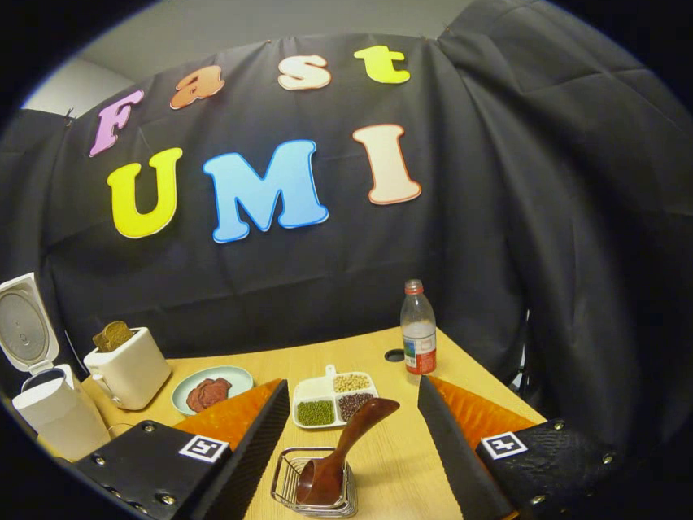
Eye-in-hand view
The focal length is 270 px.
<question>Locate a pale plate with one point.</question>
<answer>x=238, y=377</answer>
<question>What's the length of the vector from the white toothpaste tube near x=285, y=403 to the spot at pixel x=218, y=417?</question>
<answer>This photo doesn't show any white toothpaste tube.</answer>
